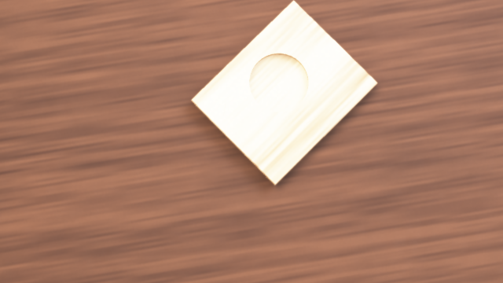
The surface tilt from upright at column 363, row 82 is 90°.
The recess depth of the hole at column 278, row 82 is 0.3 cm.
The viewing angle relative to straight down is 5°.
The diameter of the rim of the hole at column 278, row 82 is 3.3 cm.
